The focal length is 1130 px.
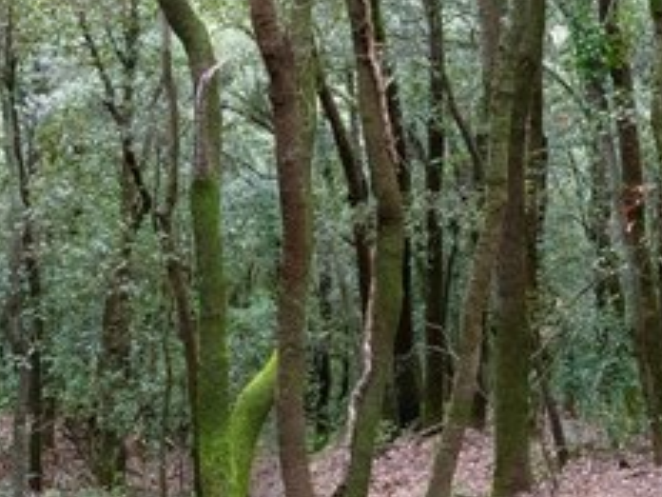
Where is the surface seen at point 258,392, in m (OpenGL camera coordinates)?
(-0.50, -1.04, -8.78)

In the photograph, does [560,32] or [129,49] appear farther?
[560,32]

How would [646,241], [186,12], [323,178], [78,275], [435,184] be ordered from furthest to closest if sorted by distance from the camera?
1. [323,178]
2. [435,184]
3. [78,275]
4. [646,241]
5. [186,12]

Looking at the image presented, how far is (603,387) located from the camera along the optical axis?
15.8 meters

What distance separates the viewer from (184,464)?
18596mm

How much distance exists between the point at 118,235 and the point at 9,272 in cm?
180

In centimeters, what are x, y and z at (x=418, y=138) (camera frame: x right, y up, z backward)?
(138, 174, -1802)

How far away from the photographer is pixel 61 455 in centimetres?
2127

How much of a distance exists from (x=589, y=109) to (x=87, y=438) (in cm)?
1135

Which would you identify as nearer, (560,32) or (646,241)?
(646,241)

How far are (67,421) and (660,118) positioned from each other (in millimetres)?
13860

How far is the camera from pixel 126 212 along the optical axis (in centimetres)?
1475

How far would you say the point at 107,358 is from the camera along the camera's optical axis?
1670 centimetres

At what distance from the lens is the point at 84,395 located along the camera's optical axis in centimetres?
1738

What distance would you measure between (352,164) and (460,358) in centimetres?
813

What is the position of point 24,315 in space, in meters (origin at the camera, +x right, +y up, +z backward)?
(-3.16, -0.66, -12.98)

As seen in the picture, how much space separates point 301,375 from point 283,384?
16cm

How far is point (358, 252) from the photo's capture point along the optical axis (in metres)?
15.8

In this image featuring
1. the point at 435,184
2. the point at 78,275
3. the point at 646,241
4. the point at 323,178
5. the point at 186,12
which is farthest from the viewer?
the point at 323,178

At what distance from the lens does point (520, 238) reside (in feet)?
34.8

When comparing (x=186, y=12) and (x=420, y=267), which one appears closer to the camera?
(x=186, y=12)

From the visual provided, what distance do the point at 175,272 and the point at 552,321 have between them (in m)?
4.42

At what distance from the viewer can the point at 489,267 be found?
311 inches
